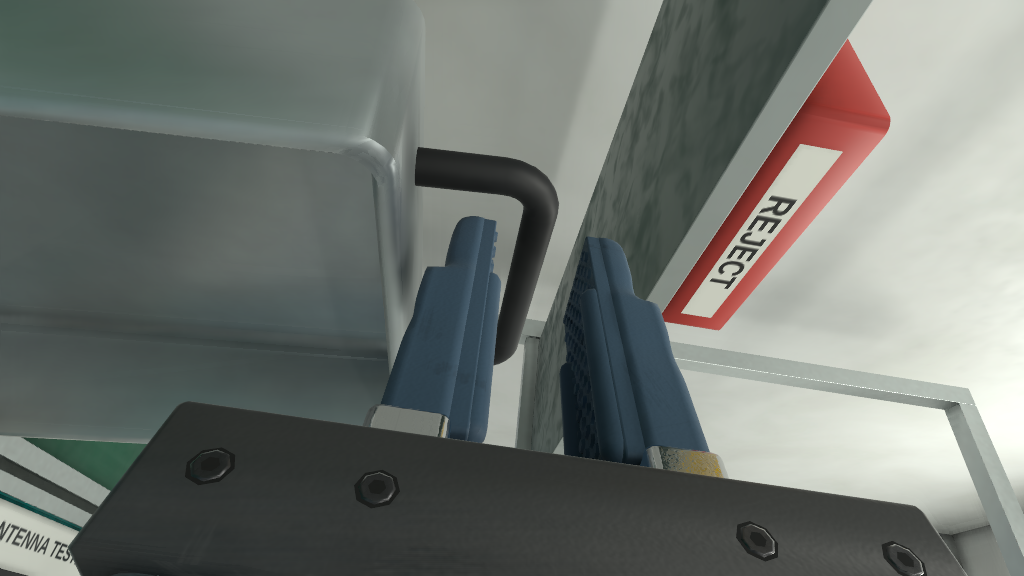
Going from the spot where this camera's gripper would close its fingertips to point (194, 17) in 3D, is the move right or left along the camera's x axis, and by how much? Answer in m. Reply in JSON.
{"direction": "left", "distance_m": 0.068}

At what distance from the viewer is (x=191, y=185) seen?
0.566 ft

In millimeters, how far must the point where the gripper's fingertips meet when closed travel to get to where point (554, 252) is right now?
692

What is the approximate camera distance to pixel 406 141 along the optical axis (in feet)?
0.36

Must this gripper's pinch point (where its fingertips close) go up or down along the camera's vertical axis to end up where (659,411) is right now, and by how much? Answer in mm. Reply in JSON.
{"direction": "down", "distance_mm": 25}

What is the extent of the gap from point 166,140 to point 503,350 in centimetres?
13.0

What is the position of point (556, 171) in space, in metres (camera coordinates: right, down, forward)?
(0.058, -0.152, 0.709)

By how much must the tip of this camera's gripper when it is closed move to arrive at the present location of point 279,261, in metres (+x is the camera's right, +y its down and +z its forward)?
(-0.093, -0.005, 0.051)

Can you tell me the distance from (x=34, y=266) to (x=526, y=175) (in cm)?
19.9

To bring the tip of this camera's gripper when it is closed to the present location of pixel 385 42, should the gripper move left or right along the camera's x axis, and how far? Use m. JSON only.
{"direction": "left", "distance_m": 0.032}

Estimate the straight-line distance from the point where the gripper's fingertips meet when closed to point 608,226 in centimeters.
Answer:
33.5

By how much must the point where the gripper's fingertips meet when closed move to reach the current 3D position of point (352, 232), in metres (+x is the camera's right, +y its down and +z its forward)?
(-0.061, -0.015, 0.037)

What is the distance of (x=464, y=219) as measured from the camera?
5.56 inches

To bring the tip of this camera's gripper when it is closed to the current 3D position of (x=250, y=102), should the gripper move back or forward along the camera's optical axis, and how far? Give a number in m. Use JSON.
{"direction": "back", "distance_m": 0.058}

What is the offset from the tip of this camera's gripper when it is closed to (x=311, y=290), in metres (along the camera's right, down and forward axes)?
(-0.086, 0.006, 0.066)

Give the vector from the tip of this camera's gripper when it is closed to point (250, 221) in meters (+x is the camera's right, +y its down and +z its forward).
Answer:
(-0.095, -0.018, 0.033)

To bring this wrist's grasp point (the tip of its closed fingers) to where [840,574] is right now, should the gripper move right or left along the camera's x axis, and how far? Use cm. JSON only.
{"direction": "right", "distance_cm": 3.1}

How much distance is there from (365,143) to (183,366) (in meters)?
0.19

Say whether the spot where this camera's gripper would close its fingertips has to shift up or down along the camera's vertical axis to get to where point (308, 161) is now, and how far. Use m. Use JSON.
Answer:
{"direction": "up", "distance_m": 0.033}

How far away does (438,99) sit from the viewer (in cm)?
63.8
